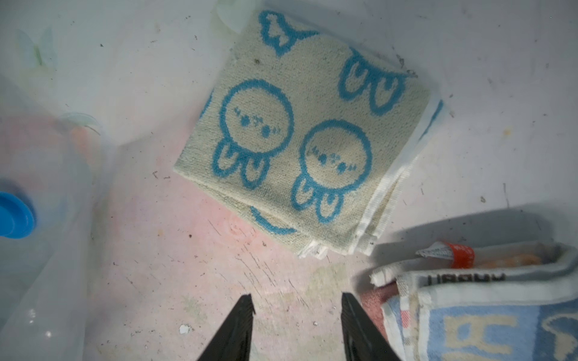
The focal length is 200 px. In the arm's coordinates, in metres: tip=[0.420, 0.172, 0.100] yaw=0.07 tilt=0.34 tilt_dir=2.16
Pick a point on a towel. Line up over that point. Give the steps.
Towel: at (316, 124)
Where the gripper would land: (307, 240)
Gap right in the picture: about 0.005 m
Gap up in the picture: about 0.081 m
Picture right, in the arm's axes = (cos(yaw), sin(yaw)) = (cos(0.07), sin(0.07)) = (0.998, 0.070)
Picture up, in the arm's axes = (-sin(yaw), cos(yaw)) = (-0.070, 0.998)
Move = gap right * picture right + gap up * picture up = 0.005 * (0.998, 0.070) + 0.081 * (-0.070, 0.998) = (-0.001, 0.081) m
Target = tip + move = (0.420, 0.172) + (-0.001, 0.081) = (0.419, 0.253) m
Length of the move = sqrt((-0.001)^2 + 0.081^2) = 0.081 m
Lined up before the move (within 0.02 m)? 0.081 >= 0.02, so no
